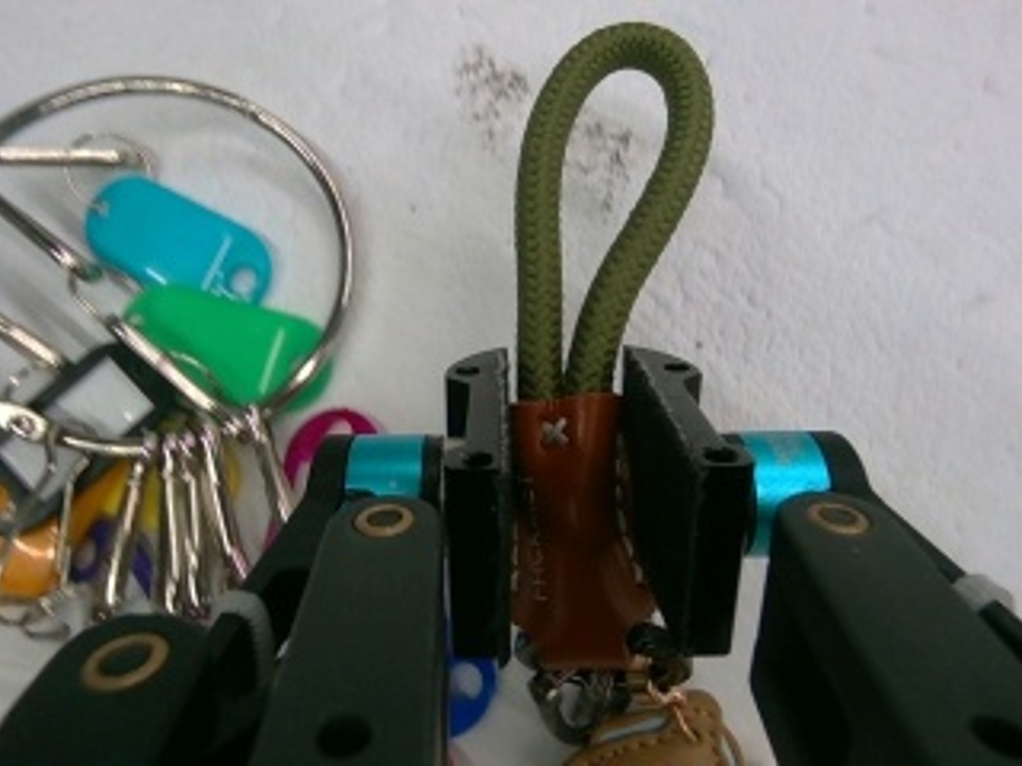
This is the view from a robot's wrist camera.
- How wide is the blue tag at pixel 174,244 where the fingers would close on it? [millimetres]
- Somewhere near 20 millimetres.
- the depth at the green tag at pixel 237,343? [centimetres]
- The camera is 14.8 centimetres from the green tag at pixel 237,343.
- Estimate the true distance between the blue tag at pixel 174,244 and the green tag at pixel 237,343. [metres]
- I get 0.030 metres.
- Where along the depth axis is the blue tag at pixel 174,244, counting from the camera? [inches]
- That's 6.1 inches.
